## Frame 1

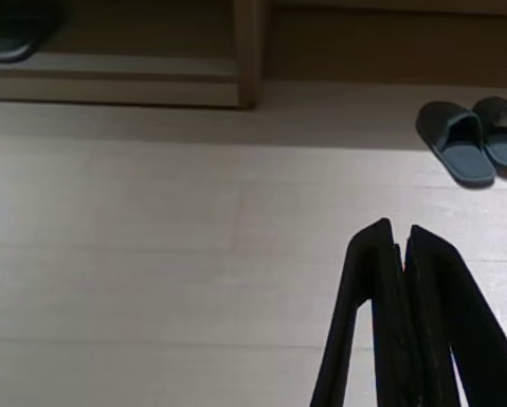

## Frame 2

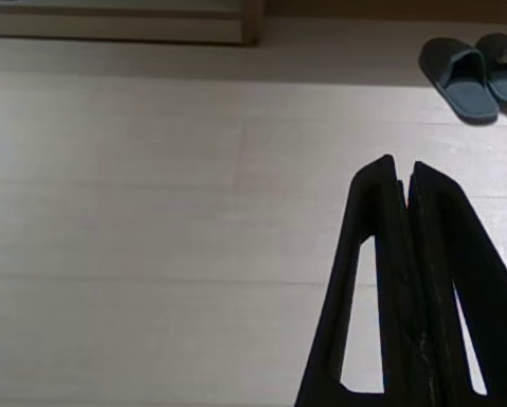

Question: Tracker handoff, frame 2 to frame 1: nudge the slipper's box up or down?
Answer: down

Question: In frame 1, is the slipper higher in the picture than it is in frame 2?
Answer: no

